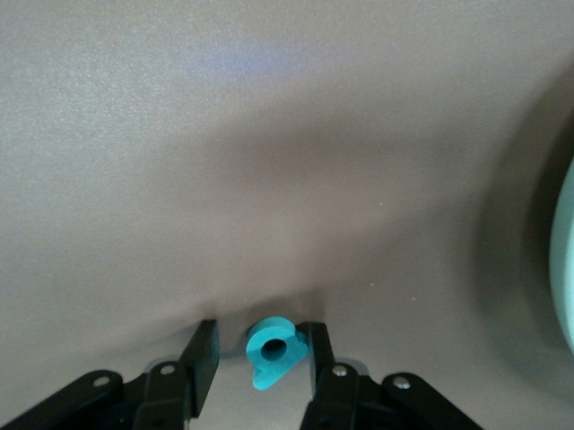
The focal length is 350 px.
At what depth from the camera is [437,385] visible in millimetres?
170

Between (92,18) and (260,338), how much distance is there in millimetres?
139

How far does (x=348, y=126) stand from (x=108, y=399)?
0.123m

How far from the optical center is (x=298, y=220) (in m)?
0.144

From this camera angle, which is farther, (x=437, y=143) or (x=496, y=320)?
(x=496, y=320)

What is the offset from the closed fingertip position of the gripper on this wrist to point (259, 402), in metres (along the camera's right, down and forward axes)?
(-0.004, 0.031, 0.003)

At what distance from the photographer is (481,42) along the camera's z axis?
0.426 feet

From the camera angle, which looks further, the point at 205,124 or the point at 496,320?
the point at 496,320

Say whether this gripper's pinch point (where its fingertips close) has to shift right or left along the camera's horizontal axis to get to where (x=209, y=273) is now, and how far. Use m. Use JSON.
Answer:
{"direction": "left", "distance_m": 0.023}

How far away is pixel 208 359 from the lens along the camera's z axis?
14.2cm

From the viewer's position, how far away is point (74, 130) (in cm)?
13.0

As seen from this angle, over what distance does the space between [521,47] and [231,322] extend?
162 mm

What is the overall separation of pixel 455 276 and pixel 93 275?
15.7 cm

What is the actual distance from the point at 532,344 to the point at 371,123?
5.25 inches

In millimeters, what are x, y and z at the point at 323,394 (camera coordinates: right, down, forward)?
(10, 53, 102)

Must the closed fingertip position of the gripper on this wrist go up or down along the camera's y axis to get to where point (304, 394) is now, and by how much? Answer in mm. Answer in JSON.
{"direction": "down", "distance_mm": 27}

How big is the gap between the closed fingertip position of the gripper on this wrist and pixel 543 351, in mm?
134

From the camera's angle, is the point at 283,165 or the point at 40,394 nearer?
the point at 283,165

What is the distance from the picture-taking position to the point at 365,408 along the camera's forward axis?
105 mm

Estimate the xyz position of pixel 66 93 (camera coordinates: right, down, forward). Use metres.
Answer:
(-0.082, -0.045, 0.127)

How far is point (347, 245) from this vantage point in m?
0.148

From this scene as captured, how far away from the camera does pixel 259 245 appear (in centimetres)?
14.6

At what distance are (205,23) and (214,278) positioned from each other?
3.89 inches

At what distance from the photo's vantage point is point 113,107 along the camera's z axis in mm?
129

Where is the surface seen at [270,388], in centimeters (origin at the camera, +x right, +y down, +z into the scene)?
(-0.9, 8.2, 16.5)
